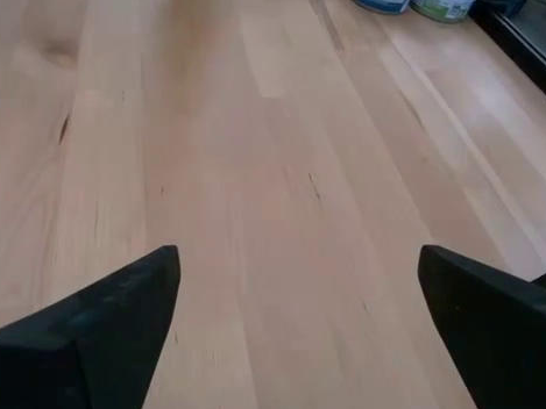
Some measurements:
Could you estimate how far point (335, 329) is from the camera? 0.206 m or so.
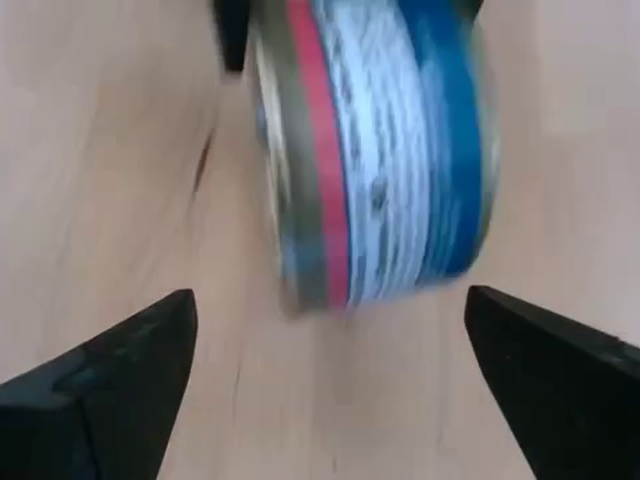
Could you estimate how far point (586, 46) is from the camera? 0.215 m or so.
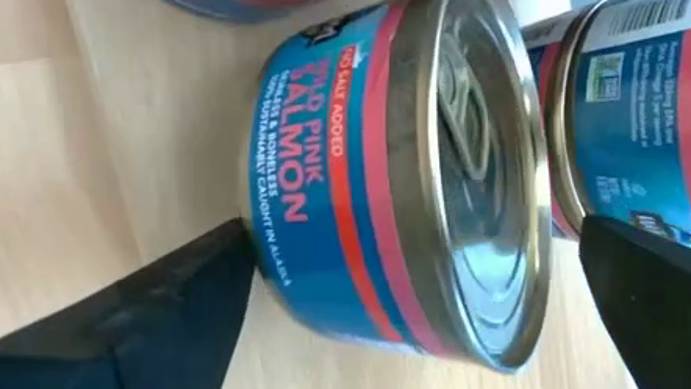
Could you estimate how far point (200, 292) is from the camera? 0.085 m or so.
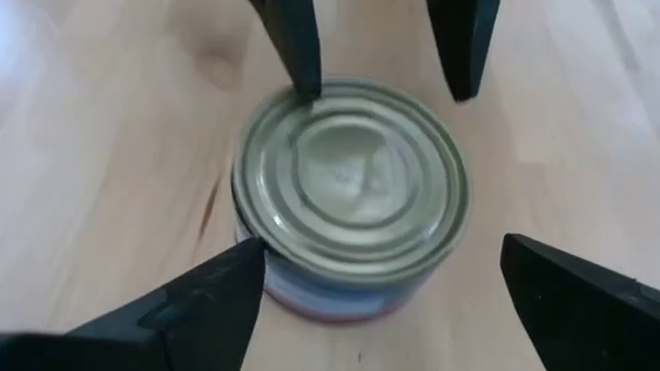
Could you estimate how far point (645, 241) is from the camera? 0.175 m or so.
